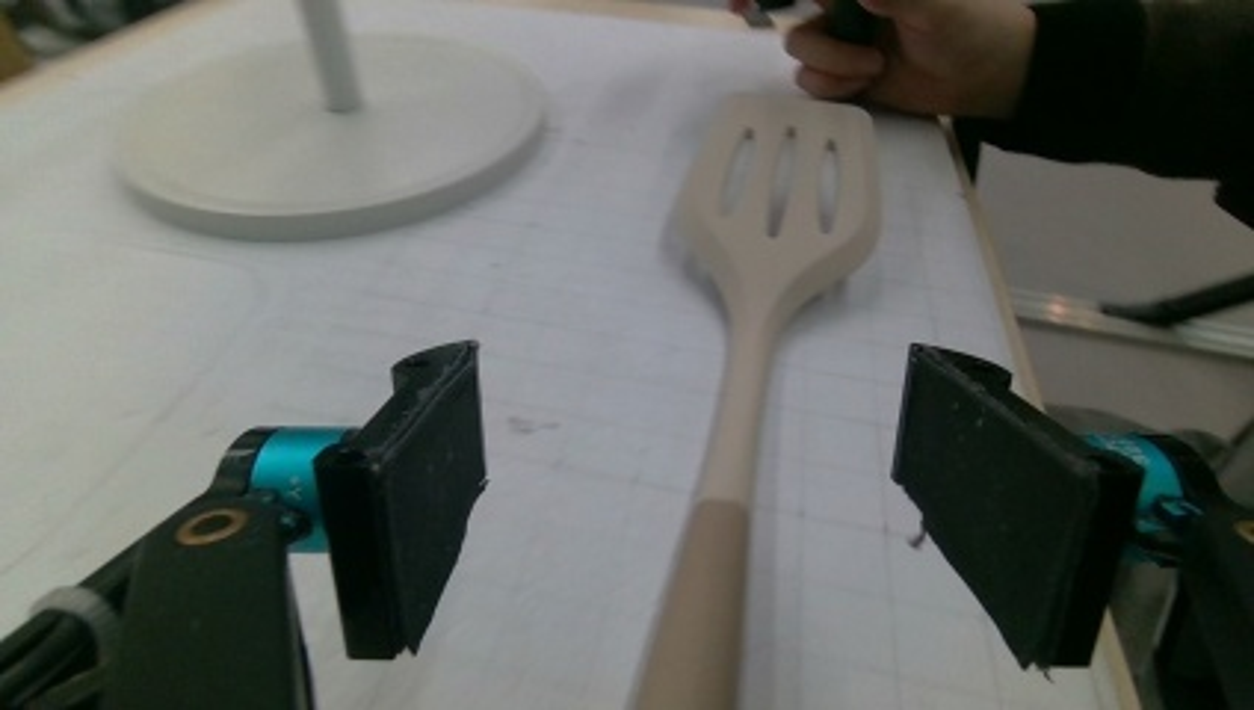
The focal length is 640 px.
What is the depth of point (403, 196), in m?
0.27
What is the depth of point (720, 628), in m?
0.16
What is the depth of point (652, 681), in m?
0.15
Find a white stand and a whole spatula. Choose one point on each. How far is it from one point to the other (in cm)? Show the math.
White stand: at (249, 164), depth ≈ 28.8 cm
Whole spatula: at (782, 187), depth ≈ 27.1 cm
Gap in the image plane ≈ 23.6 cm
Depth gap = 28.8 − 27.1 = 1.7 cm
Total distance = √(gap in the image plane² + depth gap²) = √(23.6² + 1.7²) = 23.7 cm
